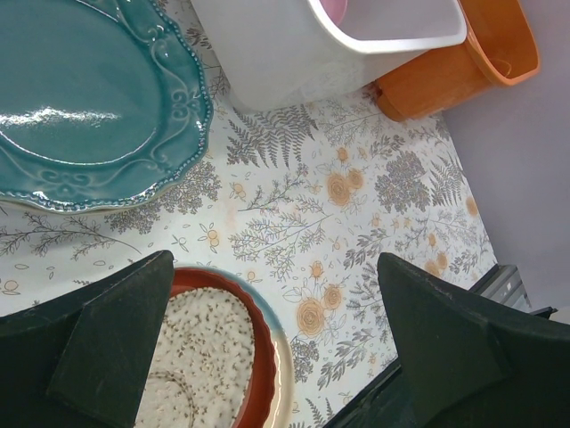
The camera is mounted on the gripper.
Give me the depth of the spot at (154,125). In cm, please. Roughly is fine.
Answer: About 28 cm.
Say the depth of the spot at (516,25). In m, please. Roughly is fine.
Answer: Approximately 0.59 m.
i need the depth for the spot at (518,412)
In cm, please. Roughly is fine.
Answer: Estimated at 7 cm.
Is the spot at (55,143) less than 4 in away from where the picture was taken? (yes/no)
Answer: no
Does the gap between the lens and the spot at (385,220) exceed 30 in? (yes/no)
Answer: no
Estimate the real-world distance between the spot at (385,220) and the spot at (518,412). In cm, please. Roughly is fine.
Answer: I'd say 46 cm.
